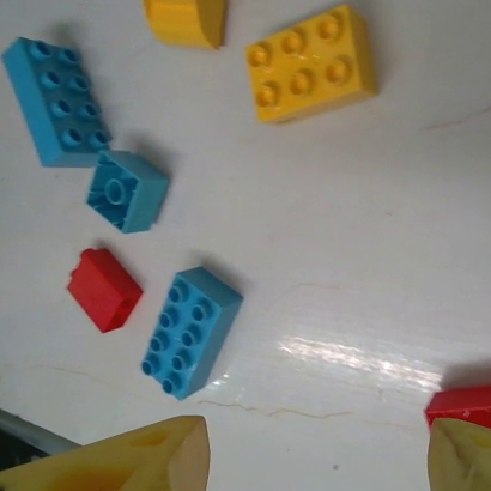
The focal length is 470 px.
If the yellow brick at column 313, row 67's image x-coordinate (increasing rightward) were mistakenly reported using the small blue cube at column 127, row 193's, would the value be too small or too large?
too small
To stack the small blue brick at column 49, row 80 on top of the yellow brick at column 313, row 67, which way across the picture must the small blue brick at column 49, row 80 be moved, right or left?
right
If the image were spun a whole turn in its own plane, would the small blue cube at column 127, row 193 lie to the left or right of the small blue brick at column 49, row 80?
right
